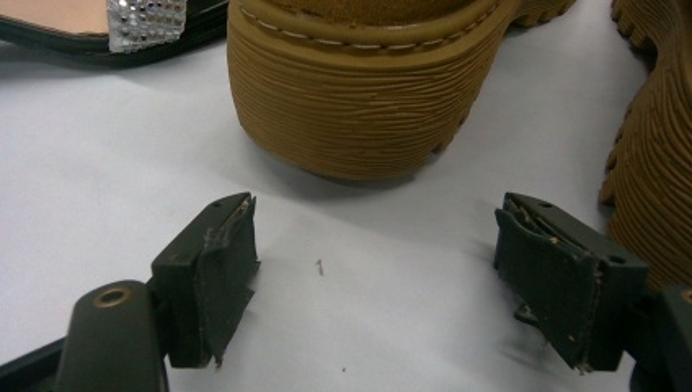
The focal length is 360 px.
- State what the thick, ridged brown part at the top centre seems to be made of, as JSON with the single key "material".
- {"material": "rubber"}
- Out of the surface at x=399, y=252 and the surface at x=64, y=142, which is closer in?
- The surface at x=399, y=252.
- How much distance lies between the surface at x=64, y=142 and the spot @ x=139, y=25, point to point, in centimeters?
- 6 centimetres.
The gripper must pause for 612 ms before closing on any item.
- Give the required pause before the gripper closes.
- 612 ms
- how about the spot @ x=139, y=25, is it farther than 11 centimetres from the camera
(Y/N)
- Y.
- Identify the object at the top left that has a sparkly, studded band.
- It looks like part of a black sandal with a tan insole.
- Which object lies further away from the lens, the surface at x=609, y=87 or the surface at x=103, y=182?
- The surface at x=609, y=87.
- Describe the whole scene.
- Several pieces of footwear sit on a plain white surface, including two brown ones with ridged soles and part of a dark one with a sparkly band. Two black gripper fingers with worn pads reach in from the bottom corners, with nothing held between them.
